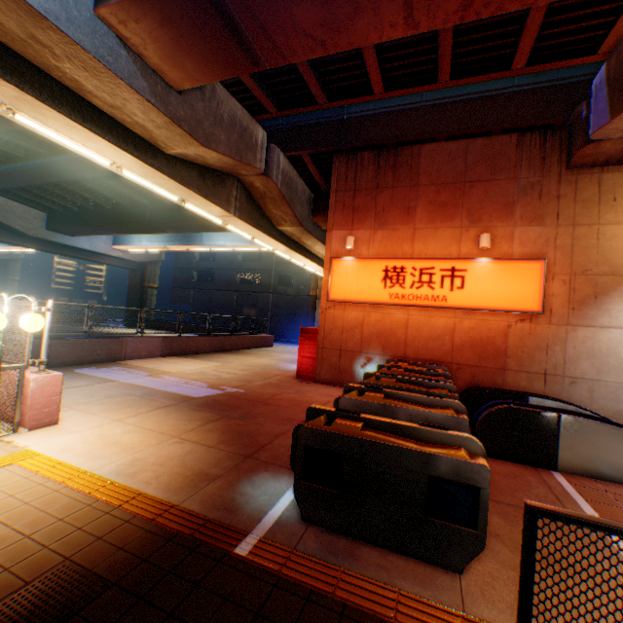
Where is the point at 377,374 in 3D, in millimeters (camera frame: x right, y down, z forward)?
(1467, 1401, 6953)

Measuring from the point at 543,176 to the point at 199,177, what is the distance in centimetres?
1100

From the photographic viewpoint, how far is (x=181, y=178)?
385 inches

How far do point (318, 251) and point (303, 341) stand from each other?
30.7 ft

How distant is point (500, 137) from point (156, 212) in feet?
62.4

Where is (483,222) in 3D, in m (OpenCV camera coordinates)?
(5.59, -2.90, 10.14)

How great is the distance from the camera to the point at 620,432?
5.24 meters

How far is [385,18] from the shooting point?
215 inches

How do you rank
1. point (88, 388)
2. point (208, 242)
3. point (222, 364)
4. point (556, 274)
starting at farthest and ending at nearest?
point (208, 242), point (222, 364), point (556, 274), point (88, 388)

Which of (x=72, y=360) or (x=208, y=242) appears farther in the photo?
(x=208, y=242)

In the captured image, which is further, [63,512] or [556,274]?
[556,274]

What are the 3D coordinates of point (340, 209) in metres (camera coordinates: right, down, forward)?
(1.10, -3.89, 11.92)

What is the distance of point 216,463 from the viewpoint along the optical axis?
470 cm

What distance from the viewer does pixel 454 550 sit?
299cm

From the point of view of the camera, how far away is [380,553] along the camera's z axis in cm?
313

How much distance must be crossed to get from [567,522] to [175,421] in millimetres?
6294

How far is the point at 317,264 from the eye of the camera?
70.9 ft

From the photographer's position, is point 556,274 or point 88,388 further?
point 556,274

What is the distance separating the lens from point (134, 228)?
70.9 feet

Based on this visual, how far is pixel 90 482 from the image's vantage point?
12.8 feet

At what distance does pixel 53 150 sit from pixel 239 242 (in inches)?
462

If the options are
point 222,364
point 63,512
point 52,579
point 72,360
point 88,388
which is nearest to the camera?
point 52,579

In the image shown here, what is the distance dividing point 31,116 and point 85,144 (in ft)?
3.63
